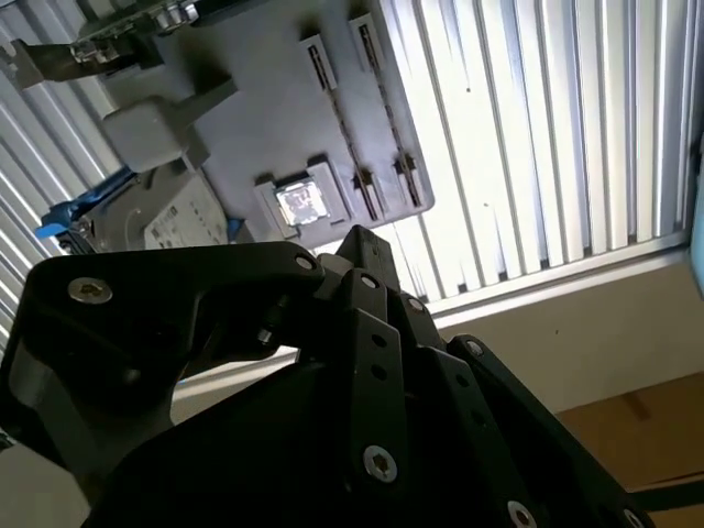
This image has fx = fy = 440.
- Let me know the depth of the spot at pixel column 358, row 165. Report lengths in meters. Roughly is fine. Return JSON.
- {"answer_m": 0.35}
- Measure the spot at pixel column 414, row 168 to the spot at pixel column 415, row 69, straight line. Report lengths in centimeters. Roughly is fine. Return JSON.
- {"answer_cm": 7}
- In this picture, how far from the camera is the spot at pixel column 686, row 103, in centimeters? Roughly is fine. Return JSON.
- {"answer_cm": 33}
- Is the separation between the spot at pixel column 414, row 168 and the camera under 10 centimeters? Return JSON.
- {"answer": false}
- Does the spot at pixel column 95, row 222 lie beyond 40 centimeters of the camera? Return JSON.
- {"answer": false}
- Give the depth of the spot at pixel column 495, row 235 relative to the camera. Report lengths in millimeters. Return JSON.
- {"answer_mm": 394}
